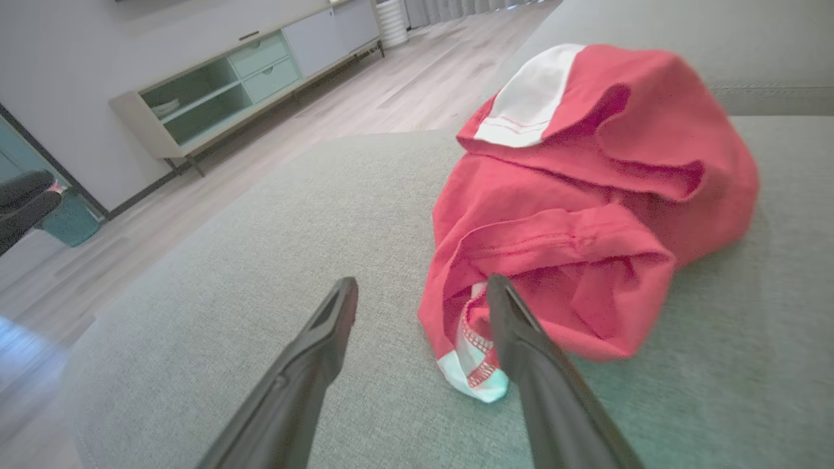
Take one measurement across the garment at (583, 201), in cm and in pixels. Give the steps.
True span ≈ 18.1 cm
Edge pixels: (437, 362), (697, 76)
Apparent span = √((697 − 437)² + (362 − 76)²) = 387 px
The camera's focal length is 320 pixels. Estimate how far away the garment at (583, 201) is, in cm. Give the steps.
Distance from the camera = focal length × true span ÷ apparent span = 320 × 18.1 ÷ 387 = 15.0 cm
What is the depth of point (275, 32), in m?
2.002
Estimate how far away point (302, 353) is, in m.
0.077
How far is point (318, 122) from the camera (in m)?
1.935
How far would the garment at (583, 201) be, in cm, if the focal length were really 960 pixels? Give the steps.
Distance from the camera = focal length × true span ÷ apparent span = 960 × 18.1 ÷ 387 = 44.9 cm
